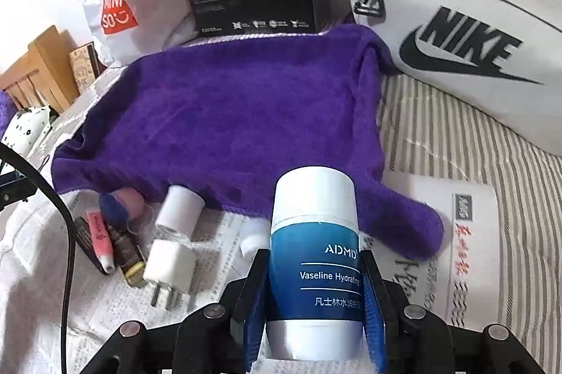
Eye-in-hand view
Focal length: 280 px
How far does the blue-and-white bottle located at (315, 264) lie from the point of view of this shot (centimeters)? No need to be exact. Somewhere near 9 centimeters.
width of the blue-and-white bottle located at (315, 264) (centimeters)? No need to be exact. 3 centimeters wide.
